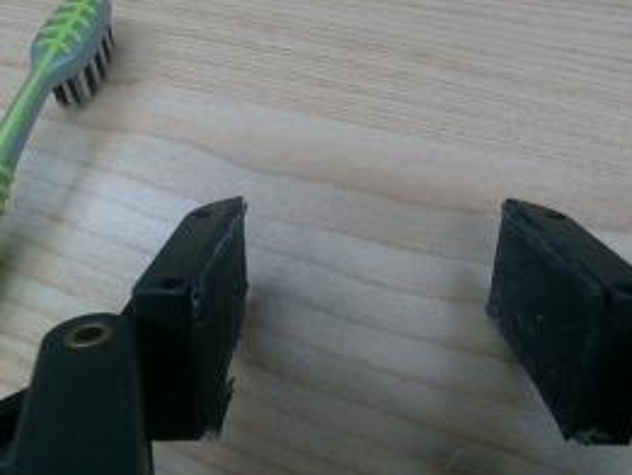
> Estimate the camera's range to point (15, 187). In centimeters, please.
13
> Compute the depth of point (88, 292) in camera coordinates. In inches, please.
4
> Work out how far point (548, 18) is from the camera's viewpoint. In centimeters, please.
15
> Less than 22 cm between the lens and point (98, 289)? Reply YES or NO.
YES
